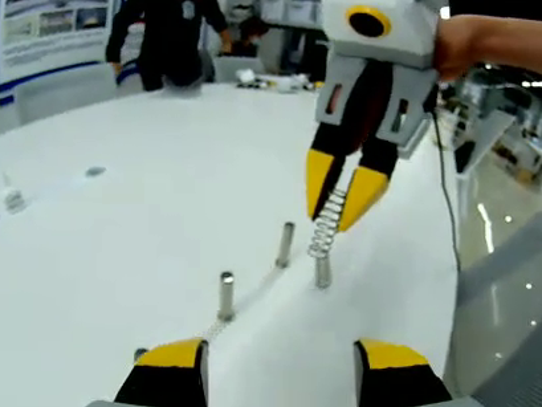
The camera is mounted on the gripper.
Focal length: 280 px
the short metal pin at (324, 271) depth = 12.2 inches
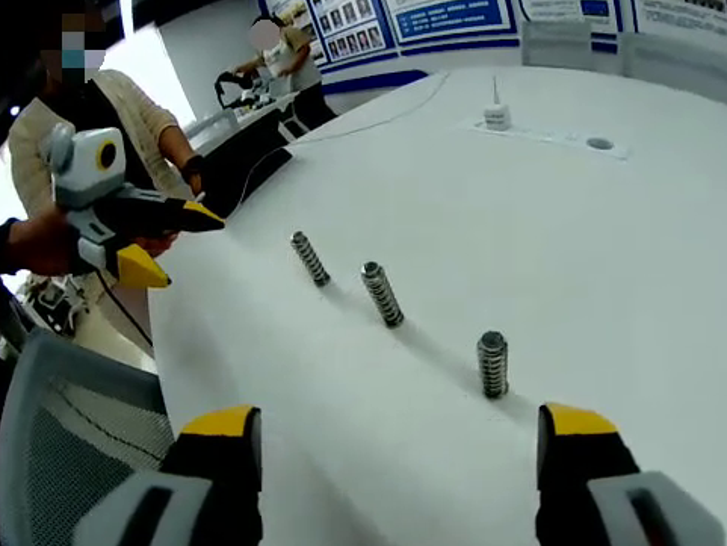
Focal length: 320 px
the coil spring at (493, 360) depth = 5.6 inches
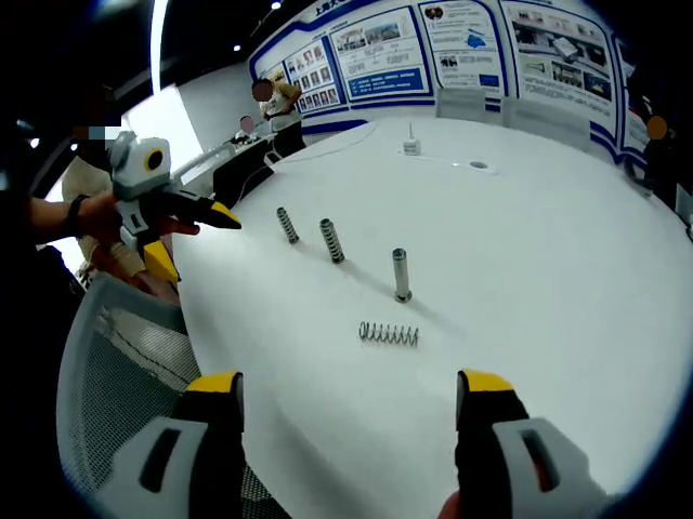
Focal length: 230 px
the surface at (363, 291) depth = 9.4 inches
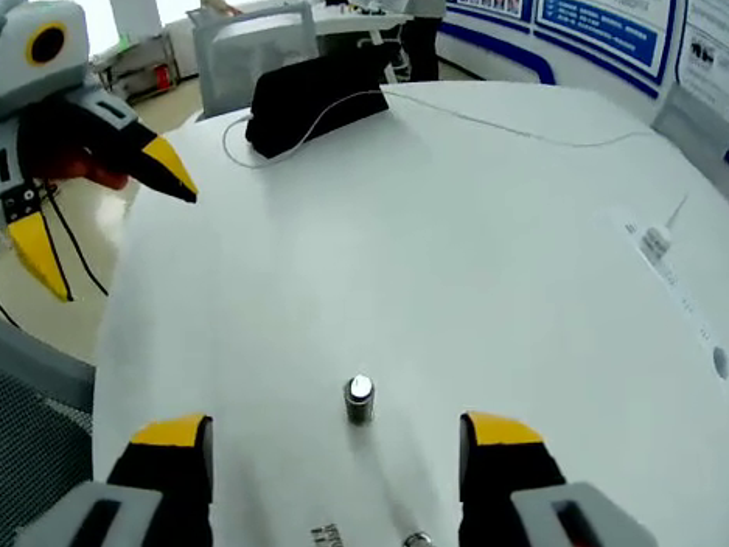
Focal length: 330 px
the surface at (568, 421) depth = 7.3 inches
